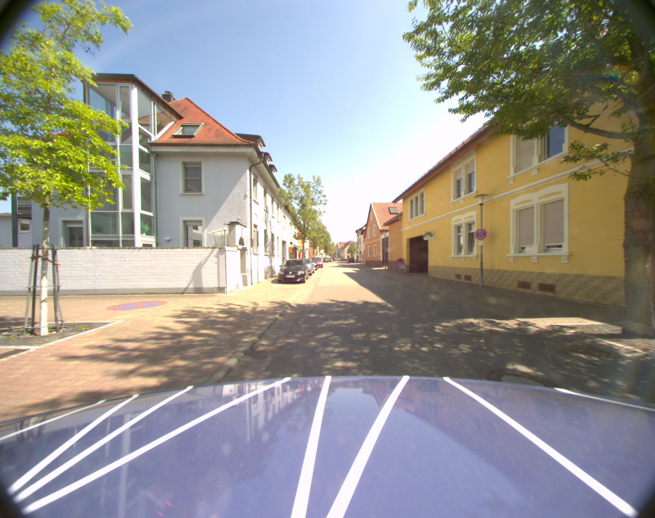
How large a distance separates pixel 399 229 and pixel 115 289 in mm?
22076

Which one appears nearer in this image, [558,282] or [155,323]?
[155,323]

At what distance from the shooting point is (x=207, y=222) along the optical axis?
39.9 ft

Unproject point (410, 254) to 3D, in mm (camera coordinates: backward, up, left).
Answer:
(-21924, 707, -7794)

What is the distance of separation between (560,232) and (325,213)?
13989 mm

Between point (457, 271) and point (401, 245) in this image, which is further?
point (401, 245)

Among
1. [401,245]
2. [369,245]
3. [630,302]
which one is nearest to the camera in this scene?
[630,302]

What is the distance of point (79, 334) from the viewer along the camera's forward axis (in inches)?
194

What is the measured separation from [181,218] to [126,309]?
6.19 metres

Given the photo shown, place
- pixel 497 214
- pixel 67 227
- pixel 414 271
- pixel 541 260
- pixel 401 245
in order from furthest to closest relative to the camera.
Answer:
pixel 401 245, pixel 414 271, pixel 67 227, pixel 497 214, pixel 541 260

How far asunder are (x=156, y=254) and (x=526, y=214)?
1513cm

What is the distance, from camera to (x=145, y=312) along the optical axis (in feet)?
22.8

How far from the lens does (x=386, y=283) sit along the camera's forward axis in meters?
13.5

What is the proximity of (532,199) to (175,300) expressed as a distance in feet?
46.7

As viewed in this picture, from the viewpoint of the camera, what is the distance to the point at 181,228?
39.9 ft

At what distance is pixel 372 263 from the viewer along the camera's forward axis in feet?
121

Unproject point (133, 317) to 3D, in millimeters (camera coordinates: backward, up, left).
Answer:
(-6317, -1544, 5366)

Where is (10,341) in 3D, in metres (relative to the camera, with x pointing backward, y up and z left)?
(-4.56, -1.58, 6.30)

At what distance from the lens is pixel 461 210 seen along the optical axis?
1313 cm

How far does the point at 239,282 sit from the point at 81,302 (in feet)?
18.2

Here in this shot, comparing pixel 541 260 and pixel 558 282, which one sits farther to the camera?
pixel 541 260

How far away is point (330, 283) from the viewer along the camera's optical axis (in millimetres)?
14210

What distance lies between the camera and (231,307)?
7.66 meters
